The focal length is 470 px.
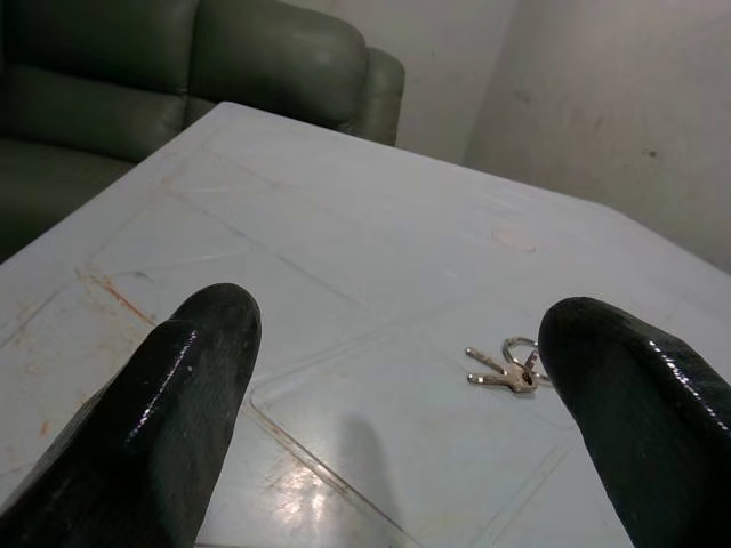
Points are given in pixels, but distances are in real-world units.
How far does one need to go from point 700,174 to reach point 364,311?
0.871 metres

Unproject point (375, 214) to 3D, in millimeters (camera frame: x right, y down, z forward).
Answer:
(4, -58, 459)

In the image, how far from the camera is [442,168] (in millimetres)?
766

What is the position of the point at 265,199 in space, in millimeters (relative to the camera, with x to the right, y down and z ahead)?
(-95, -66, 415)

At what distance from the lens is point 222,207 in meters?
0.371

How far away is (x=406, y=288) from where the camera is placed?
1.078ft

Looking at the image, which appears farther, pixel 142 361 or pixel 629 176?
pixel 629 176

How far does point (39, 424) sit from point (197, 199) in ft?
0.798

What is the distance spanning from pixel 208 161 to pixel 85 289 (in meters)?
0.268

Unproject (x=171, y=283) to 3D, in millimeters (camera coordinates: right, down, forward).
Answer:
(-111, 6, 256)

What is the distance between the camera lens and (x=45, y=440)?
0.502 ft

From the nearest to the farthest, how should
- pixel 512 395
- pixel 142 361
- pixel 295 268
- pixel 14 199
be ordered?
1. pixel 142 361
2. pixel 512 395
3. pixel 295 268
4. pixel 14 199

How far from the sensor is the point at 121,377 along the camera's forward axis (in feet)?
0.213

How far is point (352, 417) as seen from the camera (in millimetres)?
202

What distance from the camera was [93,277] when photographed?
0.240 m

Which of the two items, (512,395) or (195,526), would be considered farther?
(512,395)

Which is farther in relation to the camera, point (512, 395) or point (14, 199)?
point (14, 199)

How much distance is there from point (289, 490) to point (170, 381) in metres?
0.116

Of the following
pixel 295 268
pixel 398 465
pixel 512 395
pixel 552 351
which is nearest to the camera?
pixel 552 351

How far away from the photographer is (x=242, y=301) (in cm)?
9.1

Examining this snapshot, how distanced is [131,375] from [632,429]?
0.076 metres

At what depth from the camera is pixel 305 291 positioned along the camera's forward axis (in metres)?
0.287
